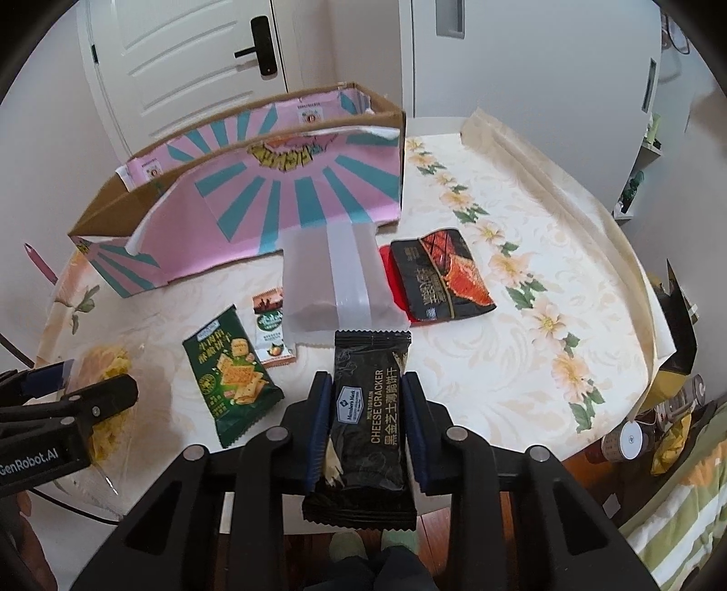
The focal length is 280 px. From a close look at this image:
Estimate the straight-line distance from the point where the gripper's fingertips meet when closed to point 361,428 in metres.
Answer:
0.031

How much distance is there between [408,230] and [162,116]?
3.970 feet

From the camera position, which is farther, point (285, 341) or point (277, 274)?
point (277, 274)

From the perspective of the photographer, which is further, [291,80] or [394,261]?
[291,80]

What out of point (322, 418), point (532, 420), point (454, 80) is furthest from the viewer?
point (454, 80)

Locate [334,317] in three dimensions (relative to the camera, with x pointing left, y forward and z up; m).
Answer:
(0.017, 0.157, -0.004)

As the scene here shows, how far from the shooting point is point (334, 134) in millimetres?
158

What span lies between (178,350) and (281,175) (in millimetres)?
152

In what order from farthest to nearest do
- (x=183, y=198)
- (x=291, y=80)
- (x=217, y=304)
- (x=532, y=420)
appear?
(x=291, y=80), (x=217, y=304), (x=183, y=198), (x=532, y=420)

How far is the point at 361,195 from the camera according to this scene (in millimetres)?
204

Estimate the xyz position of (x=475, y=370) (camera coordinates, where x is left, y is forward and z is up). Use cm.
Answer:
(-6.7, 15.7, -3.6)

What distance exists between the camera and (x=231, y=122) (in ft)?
0.811

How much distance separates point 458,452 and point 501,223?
232mm

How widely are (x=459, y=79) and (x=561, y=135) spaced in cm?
29.0

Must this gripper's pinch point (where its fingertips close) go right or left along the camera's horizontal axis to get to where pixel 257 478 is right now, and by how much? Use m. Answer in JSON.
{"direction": "left", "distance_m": 0.027}

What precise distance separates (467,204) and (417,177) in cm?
7.2

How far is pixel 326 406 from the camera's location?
0.100m

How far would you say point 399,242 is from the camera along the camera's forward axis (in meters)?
0.210

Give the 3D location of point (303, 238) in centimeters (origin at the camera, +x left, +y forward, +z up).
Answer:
(4.3, 19.2, 5.1)

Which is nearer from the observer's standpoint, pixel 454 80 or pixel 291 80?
pixel 454 80

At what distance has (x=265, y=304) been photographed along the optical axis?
0.617 ft

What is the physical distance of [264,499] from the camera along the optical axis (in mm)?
48

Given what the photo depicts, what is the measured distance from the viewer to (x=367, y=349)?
0.130 meters

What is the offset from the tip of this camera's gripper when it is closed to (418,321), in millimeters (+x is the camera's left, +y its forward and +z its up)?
(-32, 40, 30)

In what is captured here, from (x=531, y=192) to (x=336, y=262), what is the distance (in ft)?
0.820

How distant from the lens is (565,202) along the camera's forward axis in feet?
0.708

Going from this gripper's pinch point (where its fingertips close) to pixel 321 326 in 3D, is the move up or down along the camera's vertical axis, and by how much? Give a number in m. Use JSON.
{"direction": "up", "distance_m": 0.027}
